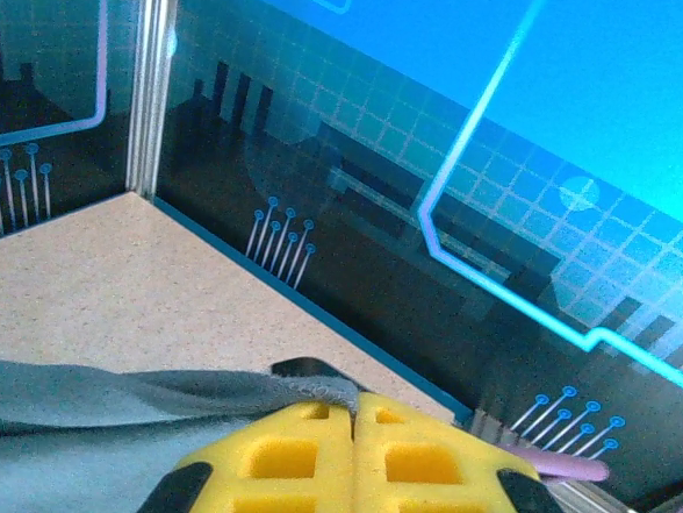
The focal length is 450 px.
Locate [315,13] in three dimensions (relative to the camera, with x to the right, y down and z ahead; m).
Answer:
(-0.034, -0.316, 0.581)

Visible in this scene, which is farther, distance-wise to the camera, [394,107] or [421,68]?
[394,107]

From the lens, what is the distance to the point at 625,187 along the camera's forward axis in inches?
19.77

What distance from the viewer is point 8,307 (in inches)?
23.15

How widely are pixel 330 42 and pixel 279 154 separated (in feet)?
0.613

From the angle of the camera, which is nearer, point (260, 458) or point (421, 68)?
point (260, 458)

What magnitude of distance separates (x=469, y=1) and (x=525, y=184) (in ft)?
0.720

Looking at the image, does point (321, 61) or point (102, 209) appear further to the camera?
point (102, 209)

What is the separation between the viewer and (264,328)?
708 millimetres

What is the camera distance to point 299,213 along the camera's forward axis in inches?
28.91

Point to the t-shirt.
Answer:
[93, 415]

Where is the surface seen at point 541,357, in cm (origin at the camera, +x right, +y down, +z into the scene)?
(28.5, 14.3, 63.7)

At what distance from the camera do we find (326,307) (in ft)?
2.602

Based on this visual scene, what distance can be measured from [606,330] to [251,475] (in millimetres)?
626

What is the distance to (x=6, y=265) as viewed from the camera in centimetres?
63.5

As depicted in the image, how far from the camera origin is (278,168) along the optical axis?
717 millimetres

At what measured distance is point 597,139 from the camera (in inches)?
19.50

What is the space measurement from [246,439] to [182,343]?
2.004 feet
